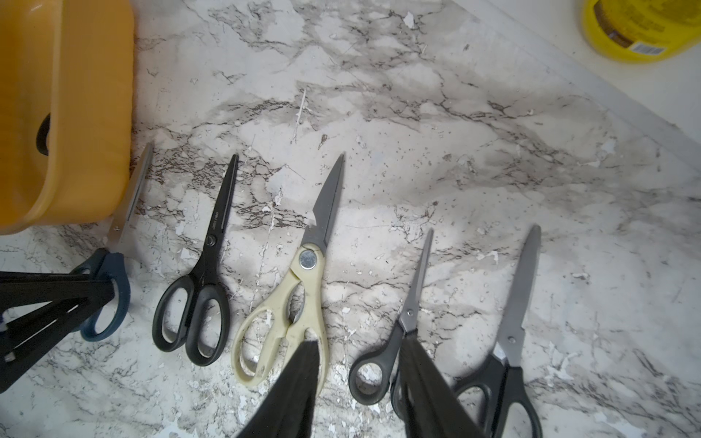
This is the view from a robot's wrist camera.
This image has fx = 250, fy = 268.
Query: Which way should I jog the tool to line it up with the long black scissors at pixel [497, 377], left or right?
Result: right
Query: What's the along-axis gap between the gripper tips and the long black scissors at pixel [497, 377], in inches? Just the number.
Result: 1.9
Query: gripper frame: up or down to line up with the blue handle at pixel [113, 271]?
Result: down
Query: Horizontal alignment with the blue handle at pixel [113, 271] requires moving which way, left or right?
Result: left
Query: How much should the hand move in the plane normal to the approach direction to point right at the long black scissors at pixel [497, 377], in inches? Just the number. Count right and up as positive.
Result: 4.1, -3.5
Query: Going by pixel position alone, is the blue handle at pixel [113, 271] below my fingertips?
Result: no
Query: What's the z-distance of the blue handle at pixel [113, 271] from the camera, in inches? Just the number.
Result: 8.0
